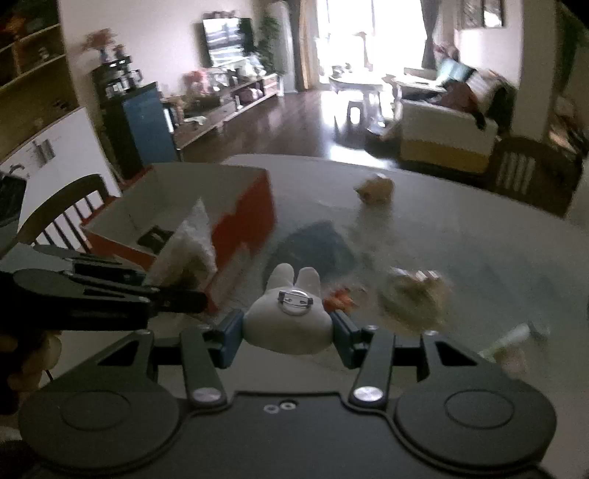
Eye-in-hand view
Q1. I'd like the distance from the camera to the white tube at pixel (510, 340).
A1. Close to 0.27m.

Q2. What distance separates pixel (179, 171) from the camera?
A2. 0.49m.

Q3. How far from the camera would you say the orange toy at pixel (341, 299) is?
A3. About 0.35m from the camera.

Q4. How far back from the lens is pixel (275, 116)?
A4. Approximately 3.33m.

